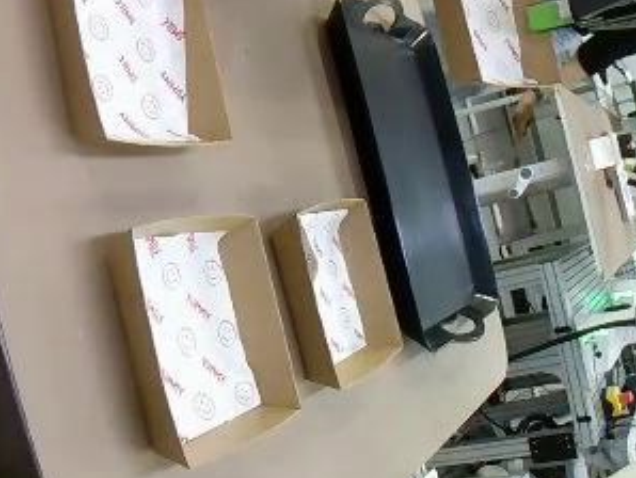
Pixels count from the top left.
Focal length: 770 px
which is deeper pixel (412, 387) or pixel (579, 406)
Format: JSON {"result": "pixel (579, 406)"}
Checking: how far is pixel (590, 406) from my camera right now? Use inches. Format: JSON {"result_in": 90.2}
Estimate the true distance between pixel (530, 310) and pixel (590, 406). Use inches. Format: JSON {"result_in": 14.3}
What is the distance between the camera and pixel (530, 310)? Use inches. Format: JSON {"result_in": 92.7}
